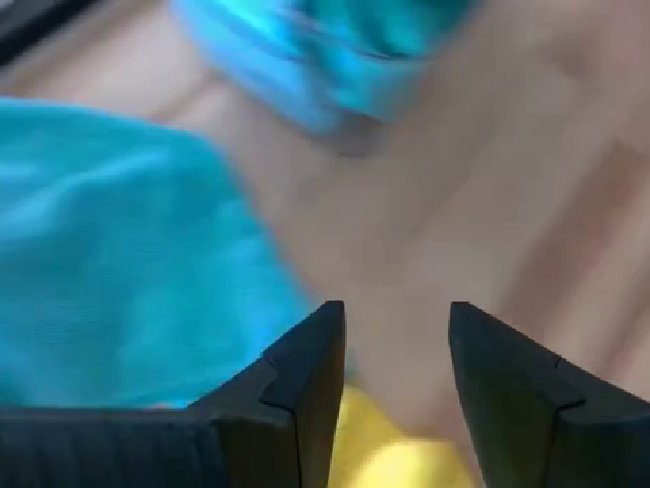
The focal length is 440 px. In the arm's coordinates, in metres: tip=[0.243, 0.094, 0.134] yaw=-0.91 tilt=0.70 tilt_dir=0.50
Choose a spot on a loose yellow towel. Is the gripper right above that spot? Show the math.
Loose yellow towel: pixel (381, 458)
Where the gripper would land: (347, 368)
Gap right in the picture ≈ 0.015 m
Gap up in the picture ≈ -0.044 m
Picture right, in the arm's axes = (cos(yaw), sin(yaw)) = (cos(-0.91), sin(-0.91)) = (0.614, -0.790)
Picture up, in the arm's axes = (-sin(yaw), cos(yaw)) = (0.790, 0.614)
Move = gap right × picture right + gap up × picture up = 0.015 × (0.614, -0.790) + (-0.044) × (0.790, 0.614) = (-0.026, -0.039) m
Target = tip + move = (0.243, 0.094) + (-0.026, -0.039) = (0.217, 0.055) m
Length of the move = √((-0.026)² + (-0.039)²) = 0.047 m
Lined up (within 0.02 m)? 0.047 ≥ 0.02, so no
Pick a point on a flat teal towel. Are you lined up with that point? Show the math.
Flat teal towel: pixel (76, 258)
Where the gripper would land: (347, 368)
Gap right in the picture ≈ -0.141 m
Gap up in the picture ≈ 0.050 m
Picture right, in the arm's axes = (cos(yaw), sin(yaw)) = (cos(-0.91), sin(-0.91)) = (0.614, -0.790)
Picture up, in the arm's axes = (-sin(yaw), cos(yaw)) = (0.790, 0.614)
Move = gap right × picture right + gap up × picture up = -0.141 × (0.614, -0.790) + 0.050 × (0.790, 0.614) = (-0.047, 0.142) m
Target = tip + move = (0.243, 0.094) + (-0.047, 0.142) = (0.196, 0.236) m
Length of the move = √((-0.047)² + 0.142²) = 0.150 m
Lined up (within 0.02 m)? 0.150 ≥ 0.02, so no
